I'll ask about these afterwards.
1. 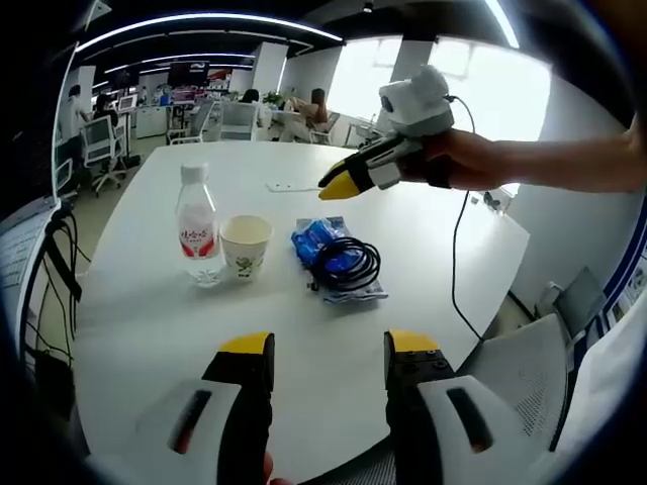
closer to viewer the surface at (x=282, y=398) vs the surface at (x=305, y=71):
surface at (x=282, y=398)
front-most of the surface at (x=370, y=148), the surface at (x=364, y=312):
surface at (x=370, y=148)
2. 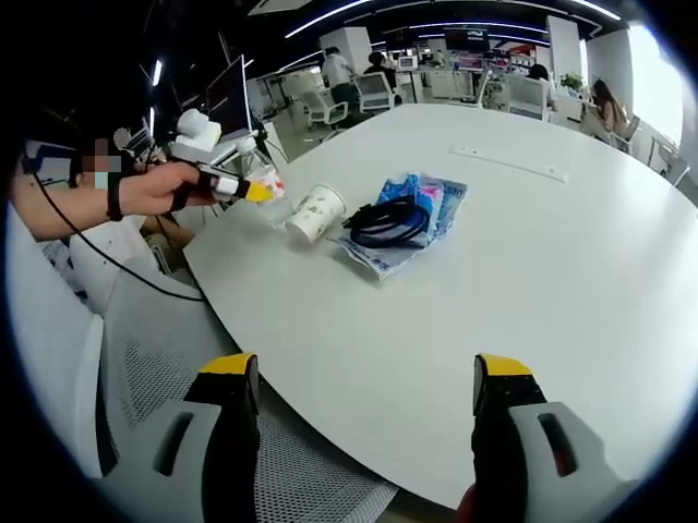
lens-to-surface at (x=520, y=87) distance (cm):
138.5
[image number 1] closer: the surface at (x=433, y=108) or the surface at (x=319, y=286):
surface at (x=433, y=108)
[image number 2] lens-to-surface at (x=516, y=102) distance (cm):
153.9
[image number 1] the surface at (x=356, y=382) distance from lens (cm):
21.5
